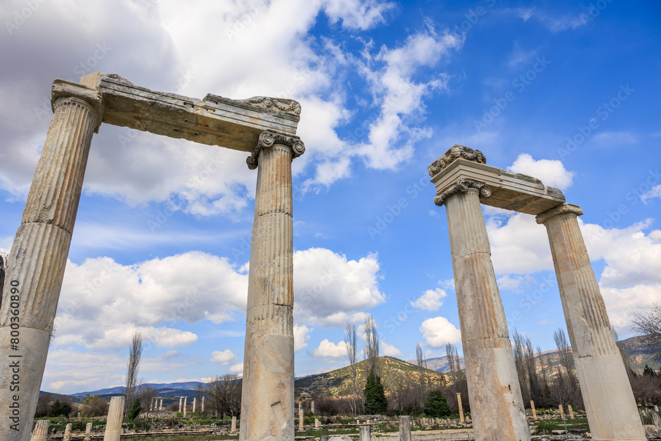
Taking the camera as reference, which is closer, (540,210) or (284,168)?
(284,168)

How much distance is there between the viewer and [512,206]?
13.3 m

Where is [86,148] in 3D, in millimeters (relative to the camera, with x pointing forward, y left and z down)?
(8008, 5255, -1550)

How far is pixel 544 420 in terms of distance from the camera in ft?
109

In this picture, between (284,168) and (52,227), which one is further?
(284,168)

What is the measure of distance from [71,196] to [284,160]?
14.8 feet

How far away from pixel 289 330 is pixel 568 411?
51821 mm

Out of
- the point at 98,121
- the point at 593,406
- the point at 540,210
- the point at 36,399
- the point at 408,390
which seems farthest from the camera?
the point at 408,390

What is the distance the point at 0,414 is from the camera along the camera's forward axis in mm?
5570

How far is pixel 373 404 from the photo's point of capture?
46.2 metres

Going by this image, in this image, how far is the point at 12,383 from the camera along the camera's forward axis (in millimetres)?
5777

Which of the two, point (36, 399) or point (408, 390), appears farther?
point (408, 390)

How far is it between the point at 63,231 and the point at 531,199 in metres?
13.4

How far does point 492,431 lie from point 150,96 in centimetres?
1116

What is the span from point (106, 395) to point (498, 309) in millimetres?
91383

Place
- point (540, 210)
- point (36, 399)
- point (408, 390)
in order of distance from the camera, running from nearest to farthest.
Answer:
point (36, 399), point (540, 210), point (408, 390)

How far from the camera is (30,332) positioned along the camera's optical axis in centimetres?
612

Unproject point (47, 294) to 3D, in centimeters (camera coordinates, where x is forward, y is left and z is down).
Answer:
(651, 495, 129)

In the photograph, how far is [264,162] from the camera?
9.23 metres

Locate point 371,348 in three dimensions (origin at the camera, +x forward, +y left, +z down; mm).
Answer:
(55625, -6174, 19164)

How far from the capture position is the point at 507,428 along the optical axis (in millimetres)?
8414

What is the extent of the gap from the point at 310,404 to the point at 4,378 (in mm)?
56902

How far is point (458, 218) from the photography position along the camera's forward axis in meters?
10.8
